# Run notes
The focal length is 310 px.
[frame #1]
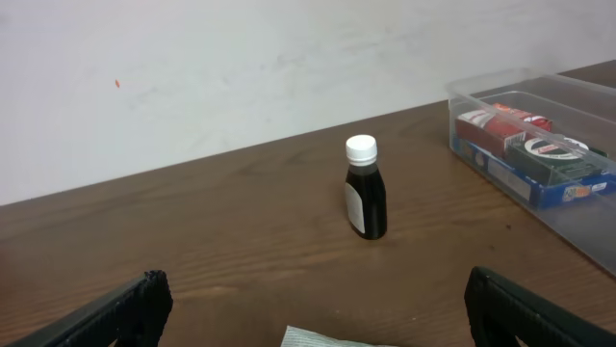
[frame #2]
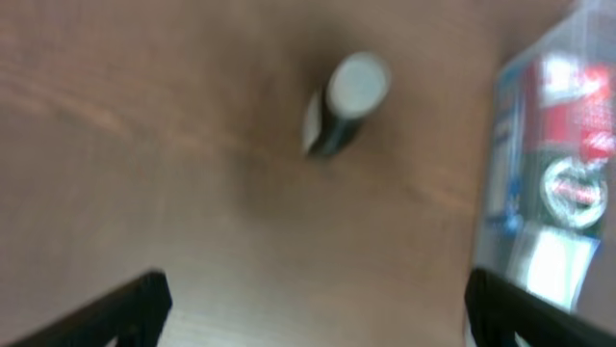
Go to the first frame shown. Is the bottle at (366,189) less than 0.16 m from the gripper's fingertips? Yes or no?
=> No.
